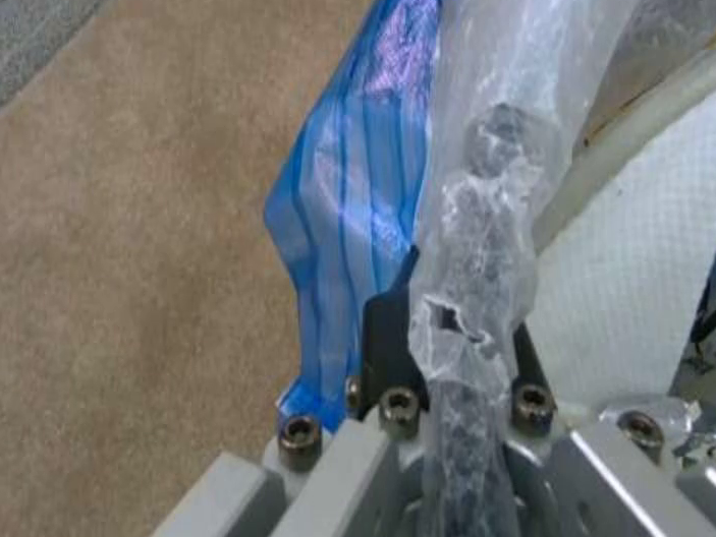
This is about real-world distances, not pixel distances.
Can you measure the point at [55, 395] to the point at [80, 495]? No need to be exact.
approximately 69 millimetres

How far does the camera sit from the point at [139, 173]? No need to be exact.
approximately 519 millimetres

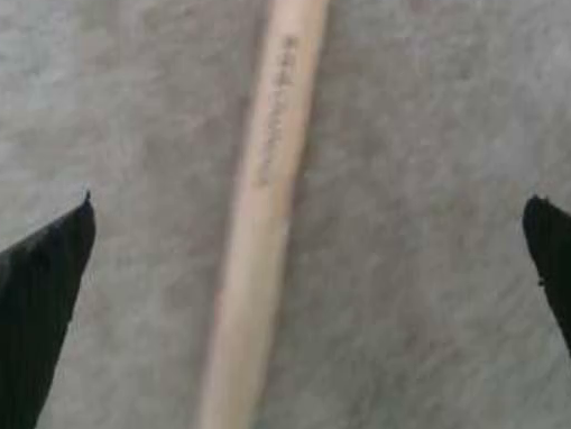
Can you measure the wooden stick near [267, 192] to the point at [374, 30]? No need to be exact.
approximately 50 millimetres

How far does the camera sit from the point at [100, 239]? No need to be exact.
approximately 177 millimetres

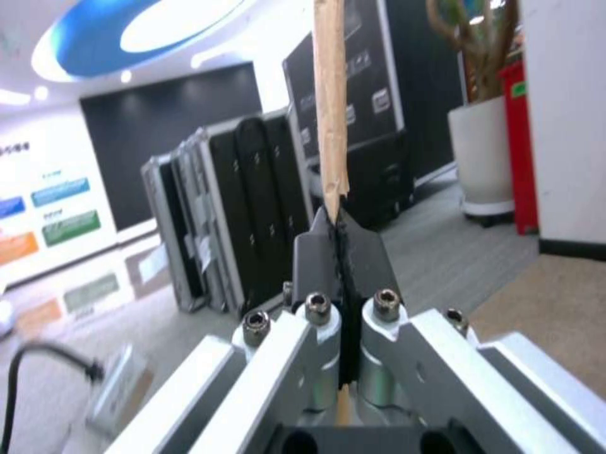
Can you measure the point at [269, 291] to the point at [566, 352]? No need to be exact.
approximately 1011 millimetres

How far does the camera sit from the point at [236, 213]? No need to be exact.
approximately 1297 millimetres

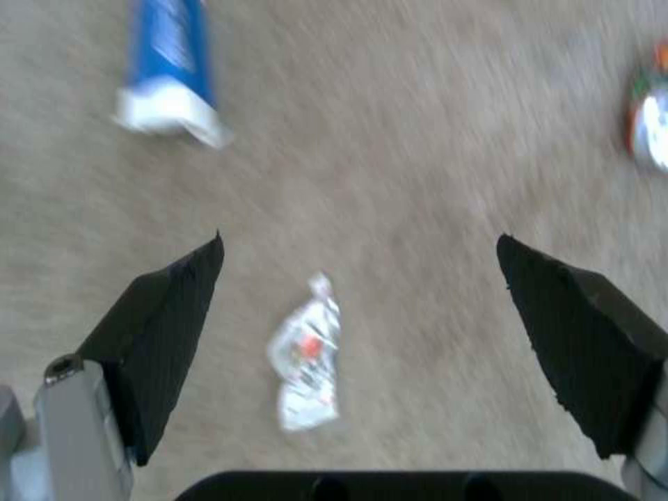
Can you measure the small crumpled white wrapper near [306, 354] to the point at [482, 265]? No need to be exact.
approximately 166 millimetres

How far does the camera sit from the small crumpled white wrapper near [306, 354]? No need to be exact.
approximately 287 millimetres

